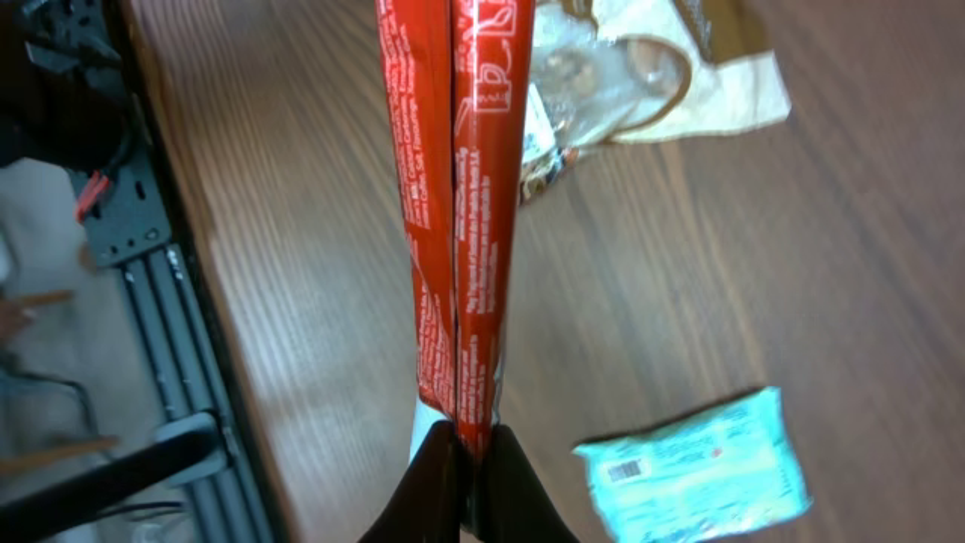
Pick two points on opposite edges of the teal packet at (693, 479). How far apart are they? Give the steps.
True size ≈ 12.7 cm
Endpoints: (597, 509), (791, 449)
Apparent size = √((791 − 597)² + (509 − 449)²) = 203 px
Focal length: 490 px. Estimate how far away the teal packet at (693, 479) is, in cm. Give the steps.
Distance = focal length × true size ÷ apparent size = 490 × 12.7 ÷ 203 = 30.7 cm
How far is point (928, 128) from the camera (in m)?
0.313
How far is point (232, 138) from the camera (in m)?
0.397
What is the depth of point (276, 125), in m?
0.391
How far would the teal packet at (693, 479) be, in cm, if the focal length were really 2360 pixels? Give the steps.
Distance = focal length × true size ÷ apparent size = 2360 × 12.7 ÷ 203 = 147.6 cm
